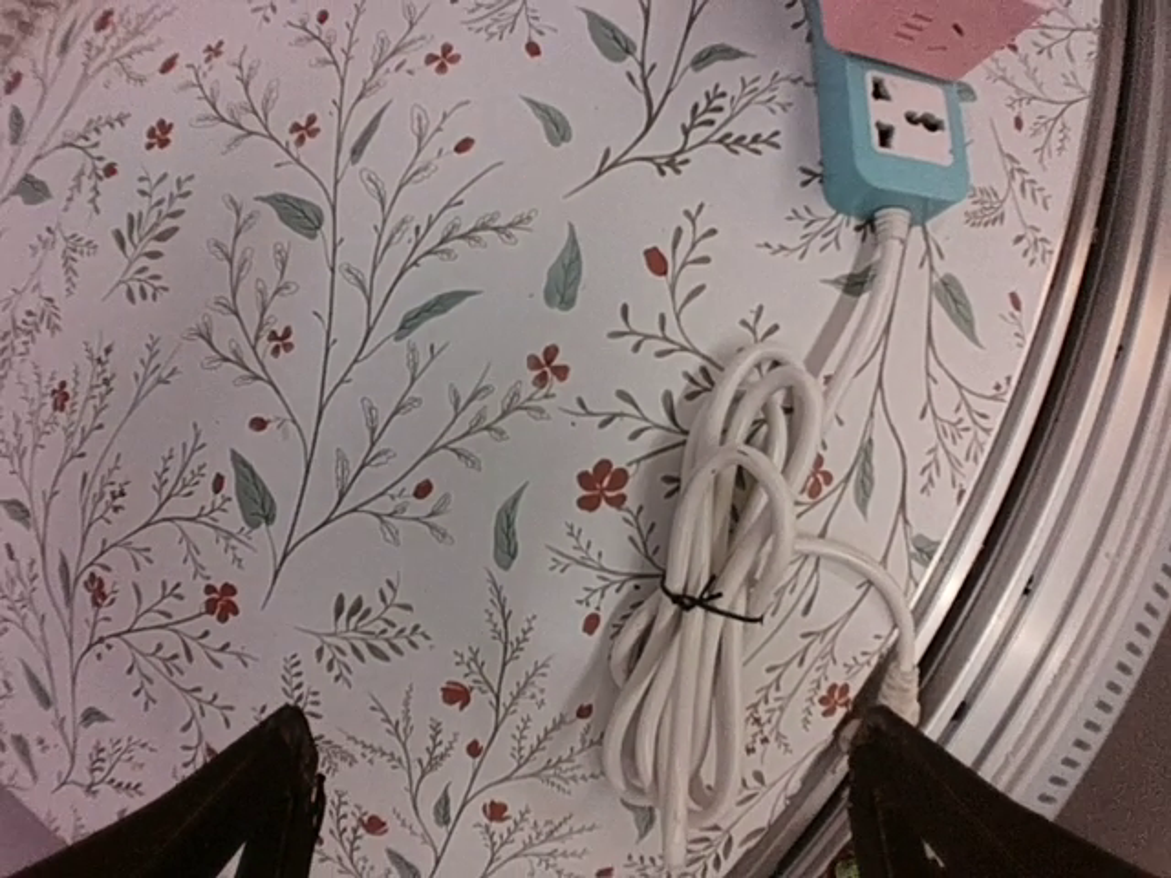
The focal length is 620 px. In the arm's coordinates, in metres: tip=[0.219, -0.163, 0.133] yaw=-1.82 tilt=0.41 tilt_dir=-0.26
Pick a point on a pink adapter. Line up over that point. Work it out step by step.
Pink adapter: at (937, 37)
Where the gripper would land: (580, 569)
Error right in the image ≈ 0.119 m
Error up in the image ≈ 0.182 m
Image right, in the arm's axes = (cos(yaw), sin(yaw)) = (cos(-1.82), sin(-1.82)) = (-0.247, -0.969)
Image up, in the arm's axes = (-sin(yaw), cos(yaw)) = (0.969, -0.247)
Move = error right × image right + error up × image up = 0.119 × (-0.247, -0.969) + 0.182 × (0.969, -0.247) = (0.147, -0.160) m
Target = tip + move = (0.219, -0.163) + (0.147, -0.160) = (0.366, -0.323) m
Length of the move = √(0.147² + (-0.160)²) = 0.217 m
Lined up before moving (within 0.02 m)? 0.217 ≥ 0.02, so no
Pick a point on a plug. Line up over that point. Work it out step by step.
Plug: at (888, 119)
Where the gripper would land: (580, 569)
Error right in the image ≈ 0.109 m
Error up in the image ≈ 0.160 m
Image right, in the arm's axes = (cos(yaw), sin(yaw)) = (cos(-1.82), sin(-1.82)) = (-0.247, -0.969)
Image up, in the arm's axes = (-sin(yaw), cos(yaw)) = (0.969, -0.247)
Move = error right × image right + error up × image up = 0.109 × (-0.247, -0.969) + 0.160 × (0.969, -0.247) = (0.128, -0.145) m
Target = tip + move = (0.219, -0.163) + (0.128, -0.145) = (0.347, -0.308) m
Length of the move = √(0.128² + (-0.145)²) = 0.193 m
Lined up before moving (within 0.02 m)? 0.193 ≥ 0.02, so no
